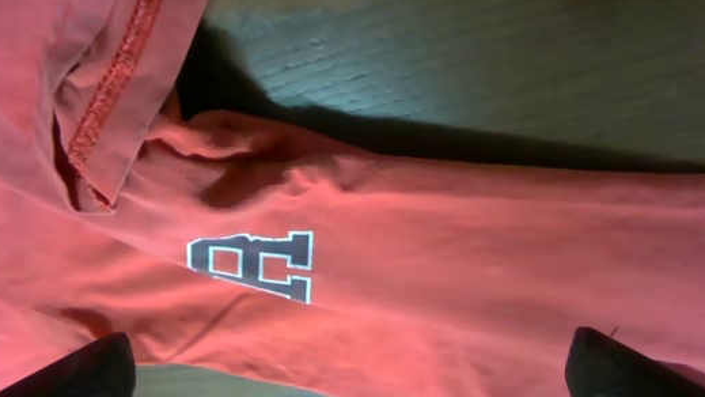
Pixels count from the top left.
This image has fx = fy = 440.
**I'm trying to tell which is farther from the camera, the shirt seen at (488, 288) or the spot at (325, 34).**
The shirt seen at (488, 288).

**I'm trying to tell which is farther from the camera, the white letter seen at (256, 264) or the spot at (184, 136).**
The white letter seen at (256, 264).

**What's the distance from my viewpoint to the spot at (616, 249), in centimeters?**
Around 18.2 cm.

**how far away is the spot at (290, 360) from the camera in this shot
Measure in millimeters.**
Around 230 mm.

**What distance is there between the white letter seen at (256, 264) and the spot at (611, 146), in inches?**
Around 5.6 in.

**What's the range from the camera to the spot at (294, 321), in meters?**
Around 0.214 m.

